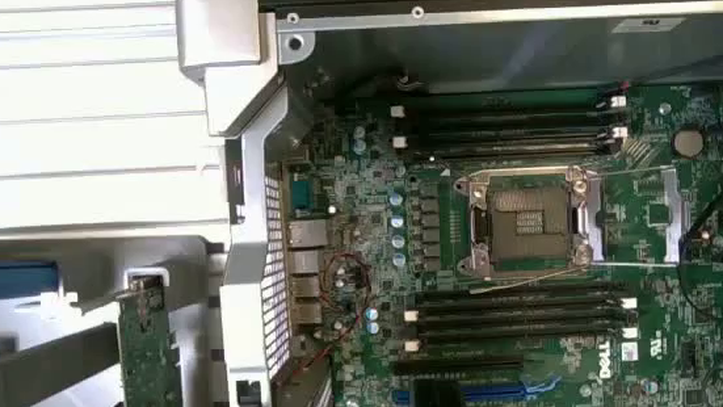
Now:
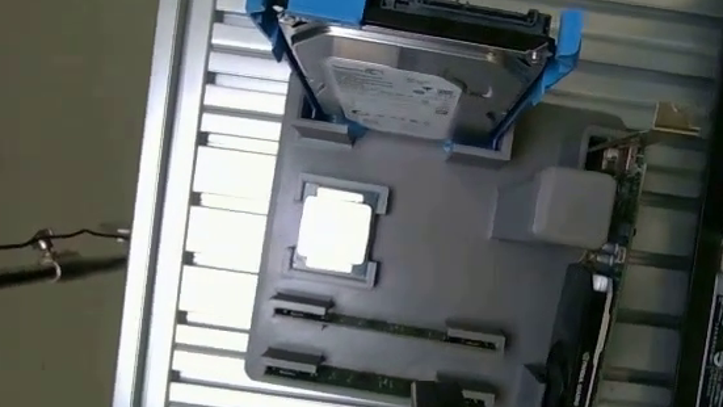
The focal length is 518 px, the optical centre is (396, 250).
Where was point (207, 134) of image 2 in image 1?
out of view
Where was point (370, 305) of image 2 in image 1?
out of view
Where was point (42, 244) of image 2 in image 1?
out of view
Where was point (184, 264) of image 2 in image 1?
out of view
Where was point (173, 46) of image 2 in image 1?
out of view
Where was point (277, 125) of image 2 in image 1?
out of view
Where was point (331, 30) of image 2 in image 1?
out of view
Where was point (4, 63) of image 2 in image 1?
out of view
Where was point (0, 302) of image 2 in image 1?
out of view
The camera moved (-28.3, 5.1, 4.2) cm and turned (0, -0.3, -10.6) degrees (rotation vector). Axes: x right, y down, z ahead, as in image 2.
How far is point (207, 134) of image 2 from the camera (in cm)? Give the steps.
Match in image 1: out of view, so can't triangulate
Depth ≈ 34.2 cm
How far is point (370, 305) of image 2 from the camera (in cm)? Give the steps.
Match in image 1: out of view, so can't triangulate
Depth ≈ 33.5 cm
